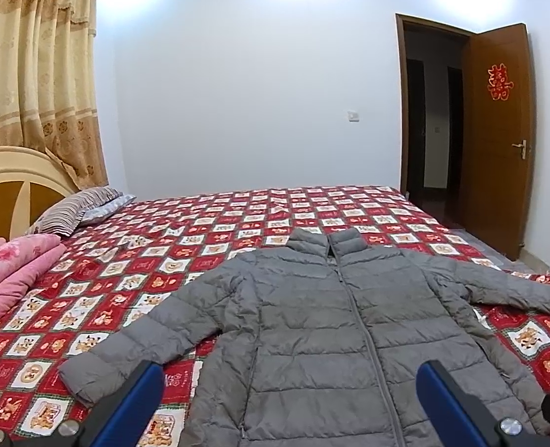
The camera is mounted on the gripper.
What depth does the camera see the spot at pixel x=109, y=189 at? No need to be exact.
Answer:
about 1.6 meters
Can you tell how far the grey puffer jacket seen at x=321, y=350 is from the camera? No need to be exact.
Answer:
about 0.4 meters
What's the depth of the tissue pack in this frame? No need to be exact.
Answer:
can't see any tissue pack
Could you work out the distance between the spot at pixel x=211, y=90 and the open door seen at x=499, y=136? No need to be exact.
Answer:
about 2.5 meters
Does this frame include the red patterned bedspread? (Y/N)
Answer:
Y
Out of the striped pillow and the spot at pixel x=197, y=230, which one is the farther away?
Answer:
the striped pillow
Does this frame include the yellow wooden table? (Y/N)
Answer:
N
